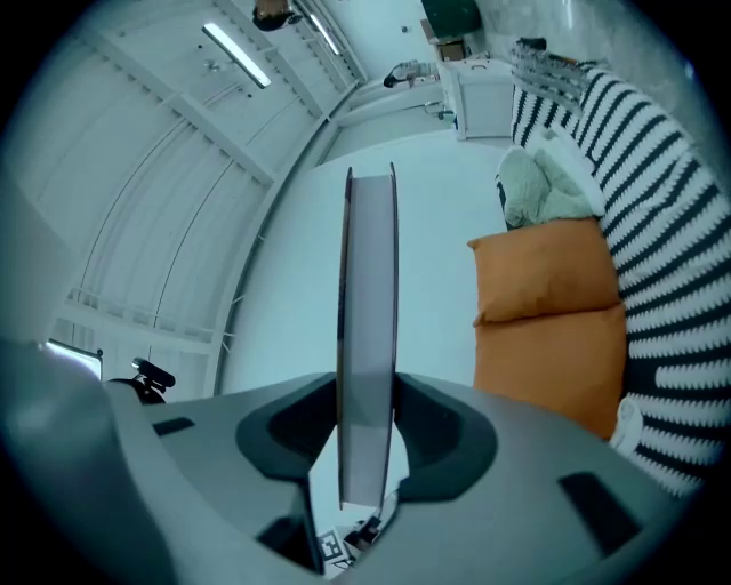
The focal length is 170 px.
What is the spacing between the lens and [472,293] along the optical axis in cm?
65.7

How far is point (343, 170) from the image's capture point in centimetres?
136.2

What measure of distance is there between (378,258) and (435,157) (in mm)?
1313

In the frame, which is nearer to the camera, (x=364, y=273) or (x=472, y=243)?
(x=364, y=273)

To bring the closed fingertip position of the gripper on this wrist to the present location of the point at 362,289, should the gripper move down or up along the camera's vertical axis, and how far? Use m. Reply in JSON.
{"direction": "up", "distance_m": 0.052}

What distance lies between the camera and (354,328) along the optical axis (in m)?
0.10

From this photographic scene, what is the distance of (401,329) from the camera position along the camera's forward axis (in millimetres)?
745

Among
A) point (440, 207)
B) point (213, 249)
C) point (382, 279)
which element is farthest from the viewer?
point (213, 249)

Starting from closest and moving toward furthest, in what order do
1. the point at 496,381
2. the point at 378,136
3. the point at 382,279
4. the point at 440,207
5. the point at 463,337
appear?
the point at 382,279 < the point at 496,381 < the point at 463,337 < the point at 440,207 < the point at 378,136

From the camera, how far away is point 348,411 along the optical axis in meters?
0.09

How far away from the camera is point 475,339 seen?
1.963ft

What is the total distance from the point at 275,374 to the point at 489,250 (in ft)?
4.32

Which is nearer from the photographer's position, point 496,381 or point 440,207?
point 496,381

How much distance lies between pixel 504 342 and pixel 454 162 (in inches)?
41.88

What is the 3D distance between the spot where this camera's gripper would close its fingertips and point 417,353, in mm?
657

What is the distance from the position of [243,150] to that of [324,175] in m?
0.86

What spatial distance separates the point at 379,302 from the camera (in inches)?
3.84

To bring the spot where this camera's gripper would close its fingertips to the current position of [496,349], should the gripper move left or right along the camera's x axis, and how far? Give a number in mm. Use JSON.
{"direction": "right", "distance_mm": 436}

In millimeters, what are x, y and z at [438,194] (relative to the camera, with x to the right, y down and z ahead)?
(407, -524, 871)

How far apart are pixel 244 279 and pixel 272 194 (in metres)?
0.91

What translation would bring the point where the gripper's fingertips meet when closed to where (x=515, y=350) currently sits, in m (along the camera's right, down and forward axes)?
(0.466, 0.140, 0.310)

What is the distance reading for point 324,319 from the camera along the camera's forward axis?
943mm

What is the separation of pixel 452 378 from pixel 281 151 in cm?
271.7

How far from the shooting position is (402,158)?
1092 mm

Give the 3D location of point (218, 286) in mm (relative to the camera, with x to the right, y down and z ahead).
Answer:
(-1351, -10, 1308)

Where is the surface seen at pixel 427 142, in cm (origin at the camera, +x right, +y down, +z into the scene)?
(46.7, -110.1, 104.4)
